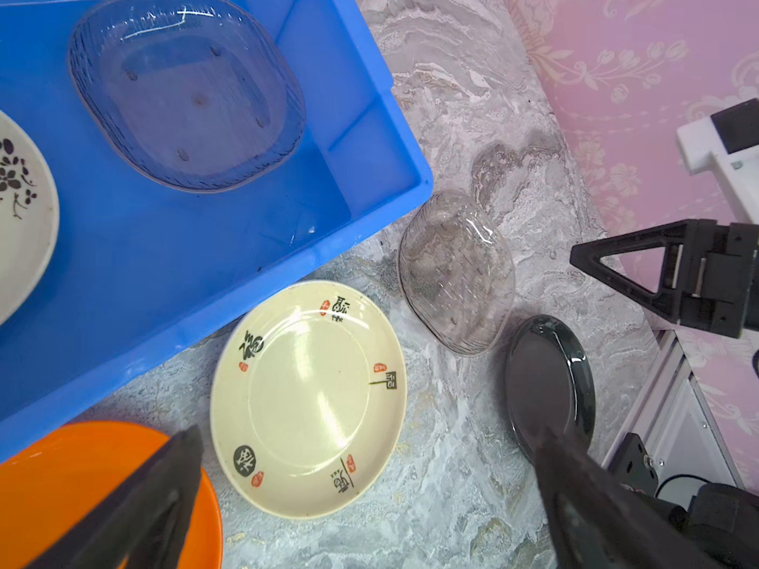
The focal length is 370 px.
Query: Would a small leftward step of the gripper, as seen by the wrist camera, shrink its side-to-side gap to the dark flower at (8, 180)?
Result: Yes
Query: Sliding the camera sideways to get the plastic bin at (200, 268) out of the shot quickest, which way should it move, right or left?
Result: Right
